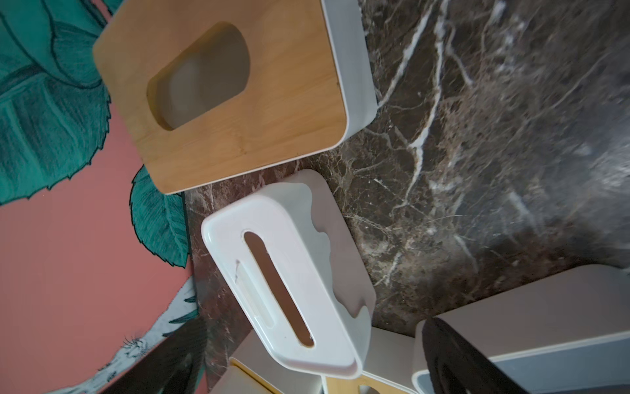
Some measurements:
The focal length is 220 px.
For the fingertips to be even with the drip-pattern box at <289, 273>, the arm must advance 89 millimetres.
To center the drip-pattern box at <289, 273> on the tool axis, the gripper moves 22 millimetres left and 54 millimetres down.
